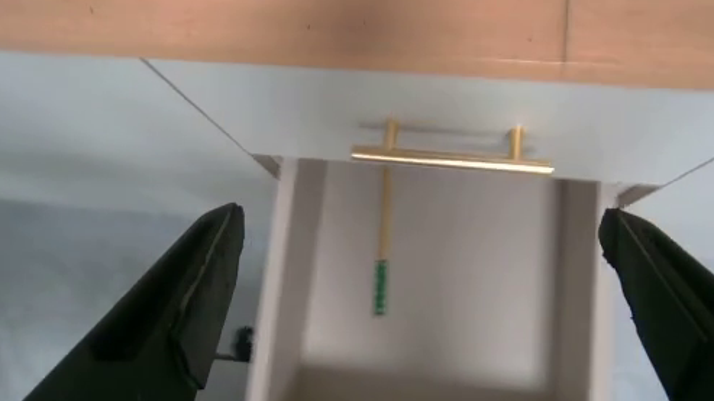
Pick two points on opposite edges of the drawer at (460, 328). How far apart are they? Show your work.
Physical size ≈ 34.0 cm
Edge pixels: (260, 315), (609, 339)
Size in pixels = √((609 - 260)² + (339 - 315)²) = 350 px
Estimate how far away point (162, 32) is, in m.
0.239
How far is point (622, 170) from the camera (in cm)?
39.9
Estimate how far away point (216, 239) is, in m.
0.104
